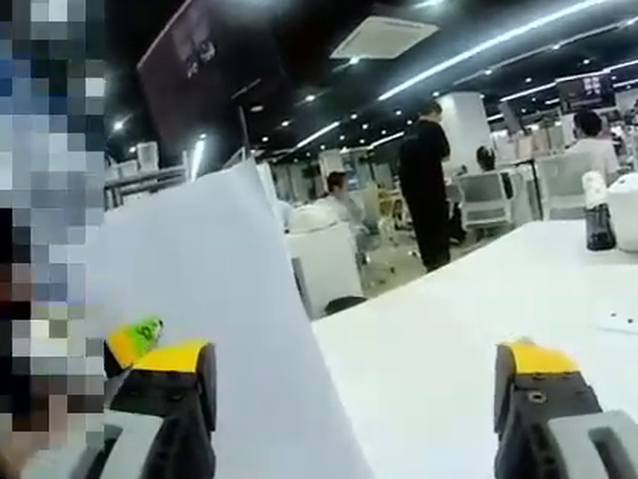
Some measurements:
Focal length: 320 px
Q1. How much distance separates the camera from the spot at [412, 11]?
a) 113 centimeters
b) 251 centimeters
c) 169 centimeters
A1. b

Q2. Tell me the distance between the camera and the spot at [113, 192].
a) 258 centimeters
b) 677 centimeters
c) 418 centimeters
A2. c

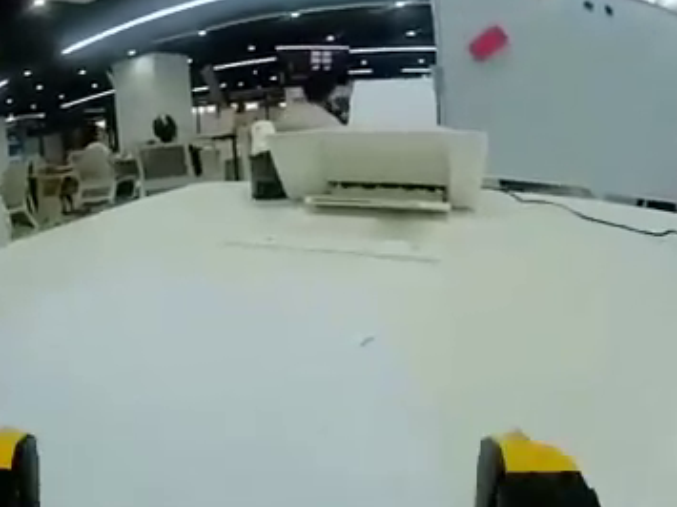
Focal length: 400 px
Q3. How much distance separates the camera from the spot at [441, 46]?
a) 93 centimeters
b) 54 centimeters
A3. a

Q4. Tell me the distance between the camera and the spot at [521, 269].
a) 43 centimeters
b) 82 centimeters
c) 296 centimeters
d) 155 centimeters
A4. a

